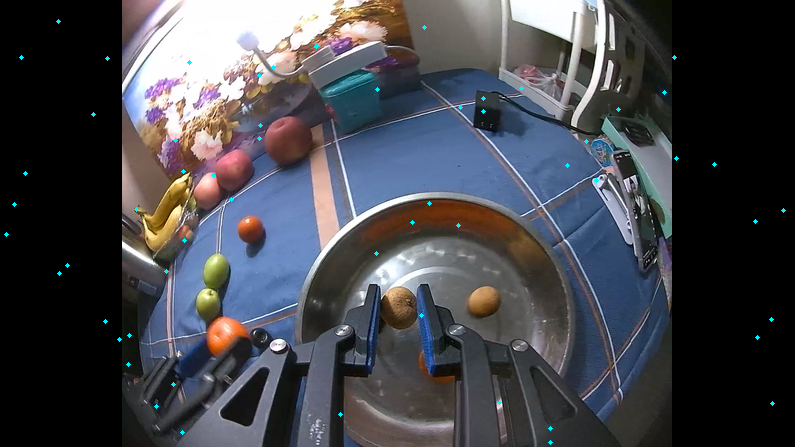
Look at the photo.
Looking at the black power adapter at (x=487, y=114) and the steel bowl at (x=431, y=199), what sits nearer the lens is the steel bowl.
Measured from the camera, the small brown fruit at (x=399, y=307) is 118 mm away.
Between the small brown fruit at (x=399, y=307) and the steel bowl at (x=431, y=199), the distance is 103 mm.
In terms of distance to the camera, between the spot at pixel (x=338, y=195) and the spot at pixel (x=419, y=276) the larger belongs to the spot at pixel (x=338, y=195).
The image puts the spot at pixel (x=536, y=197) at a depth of 200 mm.
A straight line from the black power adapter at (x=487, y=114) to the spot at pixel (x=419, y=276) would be 234 mm long.
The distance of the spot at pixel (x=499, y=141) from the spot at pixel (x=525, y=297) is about 207 mm.
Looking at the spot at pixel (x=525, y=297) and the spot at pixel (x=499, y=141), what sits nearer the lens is the spot at pixel (x=525, y=297).
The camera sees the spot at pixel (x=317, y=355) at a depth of 63 mm.
